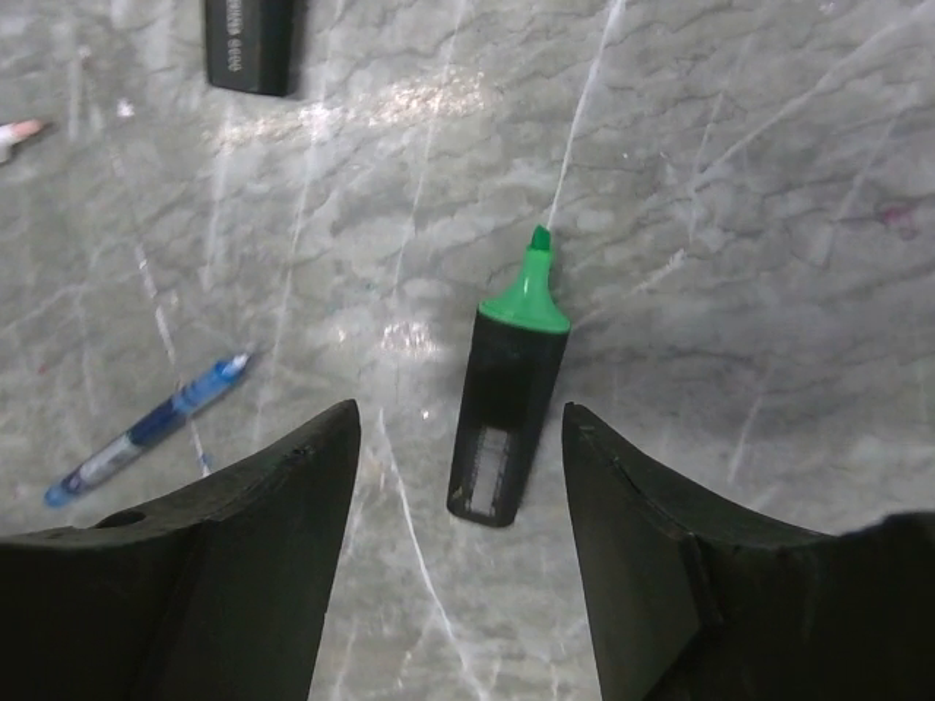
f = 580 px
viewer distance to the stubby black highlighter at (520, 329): 6.4 inches.
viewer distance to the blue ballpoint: 7.9 inches.
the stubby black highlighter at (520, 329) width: 1.0 inches.
